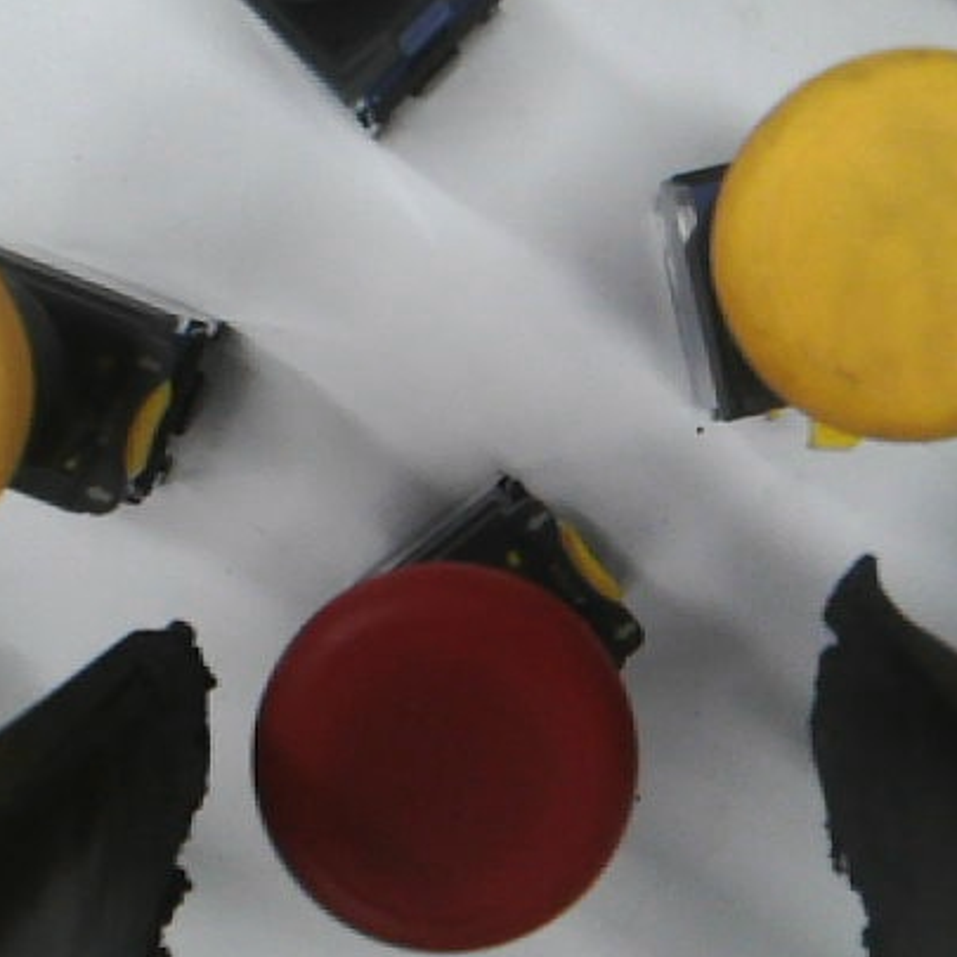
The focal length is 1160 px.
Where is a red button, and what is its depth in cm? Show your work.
Location: (447, 754)
Edge pixels: (344, 592), (587, 891)
Apparent size = √((587 - 344)² + (891 - 592)²) = 385 px
Actual size ≈ 3.8 cm
Depth = focal length × actual size / apparent size = 1160 × 3.8 / 385 = 11.4 cm
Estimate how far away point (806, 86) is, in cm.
11.4
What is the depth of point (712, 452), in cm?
18.7
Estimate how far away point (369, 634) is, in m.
0.114
